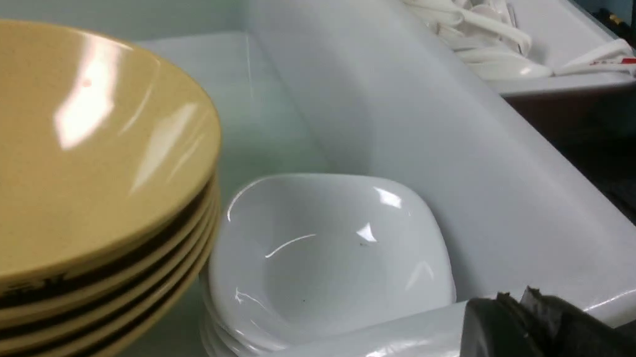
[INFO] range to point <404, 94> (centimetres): 35.7
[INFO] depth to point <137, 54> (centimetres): 34.2
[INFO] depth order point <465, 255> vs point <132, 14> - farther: point <132, 14>
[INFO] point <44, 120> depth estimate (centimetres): 34.8
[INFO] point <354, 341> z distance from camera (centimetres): 18.3
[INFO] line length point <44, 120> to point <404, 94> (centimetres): 22.6
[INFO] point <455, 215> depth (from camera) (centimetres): 32.0
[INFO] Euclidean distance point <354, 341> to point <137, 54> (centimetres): 23.9
